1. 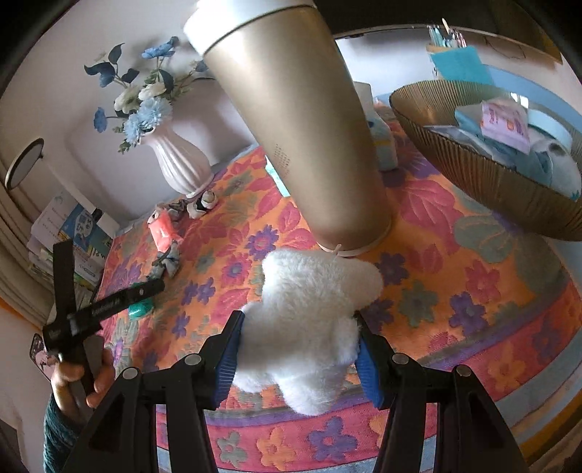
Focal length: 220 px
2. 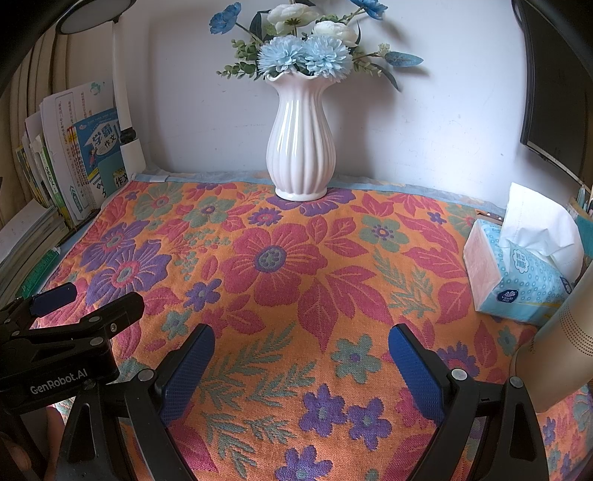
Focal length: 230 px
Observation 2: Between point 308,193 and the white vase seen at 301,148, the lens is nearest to the white vase seen at 301,148.
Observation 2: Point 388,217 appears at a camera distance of 27.6 cm.
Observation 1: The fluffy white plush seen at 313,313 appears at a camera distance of 10.8 cm.
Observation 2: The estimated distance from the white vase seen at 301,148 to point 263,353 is 22.3 cm.
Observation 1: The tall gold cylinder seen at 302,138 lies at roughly 10.6 cm from the camera.
